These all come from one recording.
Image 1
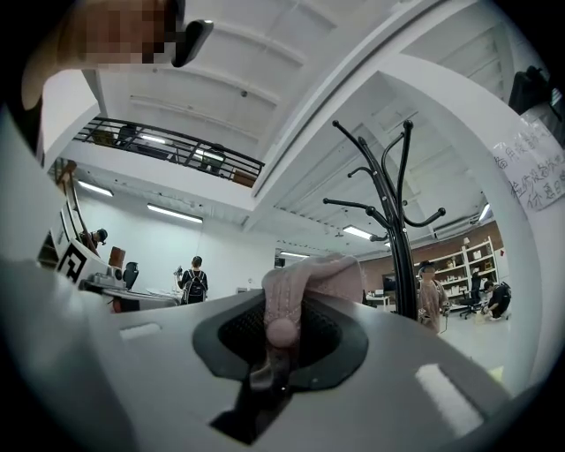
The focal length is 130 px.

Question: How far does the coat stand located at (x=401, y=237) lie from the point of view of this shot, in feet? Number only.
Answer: 0.8

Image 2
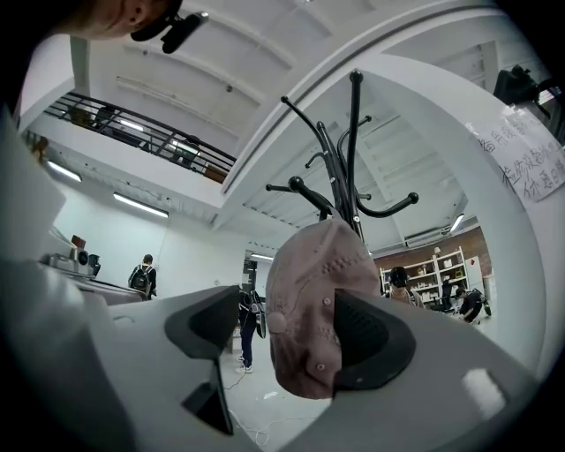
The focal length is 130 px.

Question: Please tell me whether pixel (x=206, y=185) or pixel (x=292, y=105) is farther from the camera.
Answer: pixel (x=206, y=185)

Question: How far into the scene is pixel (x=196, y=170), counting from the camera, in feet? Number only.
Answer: 7.3

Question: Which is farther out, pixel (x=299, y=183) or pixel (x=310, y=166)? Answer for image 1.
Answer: pixel (x=299, y=183)

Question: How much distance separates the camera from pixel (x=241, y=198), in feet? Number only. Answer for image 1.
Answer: 7.2

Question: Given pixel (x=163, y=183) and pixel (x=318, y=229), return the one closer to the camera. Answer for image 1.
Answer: pixel (x=163, y=183)

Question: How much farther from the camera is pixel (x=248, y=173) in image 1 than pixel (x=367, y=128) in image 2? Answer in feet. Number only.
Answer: 5.4

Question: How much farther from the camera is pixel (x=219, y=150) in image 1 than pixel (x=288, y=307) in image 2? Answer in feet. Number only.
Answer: 7.7

